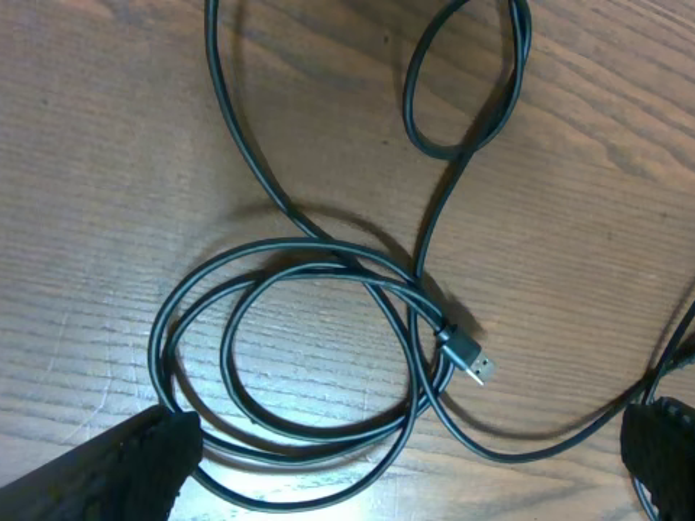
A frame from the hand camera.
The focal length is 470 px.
Advance the TCP 0.2 m along its approach direction: would it remain short of the small plug at (462, 349)? Write 1 for yes and 0 for no. 0
what's the side-to-side gap from the fingers to the small plug at (462, 349)
In meters, please. A rough figure will do. 0.03 m to the right
